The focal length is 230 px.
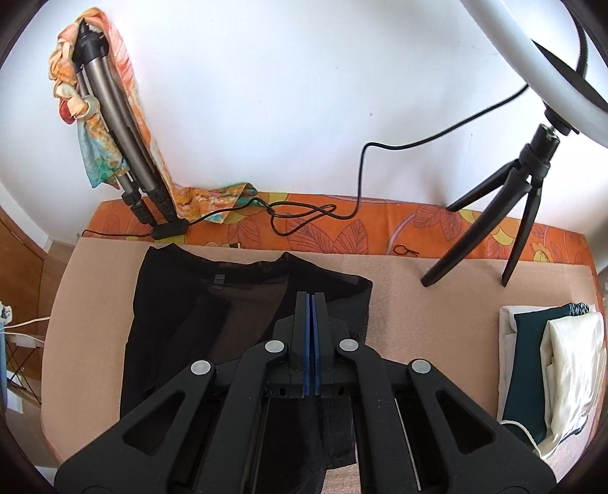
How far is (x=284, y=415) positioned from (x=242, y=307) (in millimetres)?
119

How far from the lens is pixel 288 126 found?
22.5cm

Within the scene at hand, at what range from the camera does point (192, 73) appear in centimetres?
17.0

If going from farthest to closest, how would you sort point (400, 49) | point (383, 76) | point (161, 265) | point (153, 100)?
point (161, 265)
point (153, 100)
point (383, 76)
point (400, 49)

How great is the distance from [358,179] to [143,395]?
365 millimetres

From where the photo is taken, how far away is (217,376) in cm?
6.4

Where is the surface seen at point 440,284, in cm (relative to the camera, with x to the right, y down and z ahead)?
(15.3, 5.0, 23.1)

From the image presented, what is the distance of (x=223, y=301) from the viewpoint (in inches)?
9.25

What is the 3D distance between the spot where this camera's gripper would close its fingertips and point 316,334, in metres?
0.04

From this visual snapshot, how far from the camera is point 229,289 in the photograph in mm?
247

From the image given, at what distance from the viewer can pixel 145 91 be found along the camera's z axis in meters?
0.18

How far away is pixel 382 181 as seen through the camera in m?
0.27

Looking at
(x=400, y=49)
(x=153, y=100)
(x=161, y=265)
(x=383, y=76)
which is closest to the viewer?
(x=400, y=49)

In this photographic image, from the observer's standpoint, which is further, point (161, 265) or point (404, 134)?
point (161, 265)

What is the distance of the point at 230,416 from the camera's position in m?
0.04

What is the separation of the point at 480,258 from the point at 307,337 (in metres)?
0.28

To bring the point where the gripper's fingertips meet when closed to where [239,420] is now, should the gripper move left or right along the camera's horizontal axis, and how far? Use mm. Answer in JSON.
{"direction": "left", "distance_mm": 17}

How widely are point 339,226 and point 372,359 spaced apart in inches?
8.86

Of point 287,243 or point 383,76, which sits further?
point 287,243

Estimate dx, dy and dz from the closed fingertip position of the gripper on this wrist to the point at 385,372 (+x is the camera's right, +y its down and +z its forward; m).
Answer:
(0.024, 0.004, -0.068)

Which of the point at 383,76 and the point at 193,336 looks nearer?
the point at 383,76

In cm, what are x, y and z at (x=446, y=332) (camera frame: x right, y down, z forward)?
(14.9, 9.7, 20.0)

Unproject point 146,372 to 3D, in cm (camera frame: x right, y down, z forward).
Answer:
(-17.6, 14.7, 18.6)

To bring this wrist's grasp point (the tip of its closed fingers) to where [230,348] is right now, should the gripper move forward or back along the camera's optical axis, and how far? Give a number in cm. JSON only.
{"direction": "forward", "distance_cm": 7.9}

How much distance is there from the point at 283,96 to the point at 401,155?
14.0cm

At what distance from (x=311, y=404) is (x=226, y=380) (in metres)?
0.15

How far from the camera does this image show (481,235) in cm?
18.0
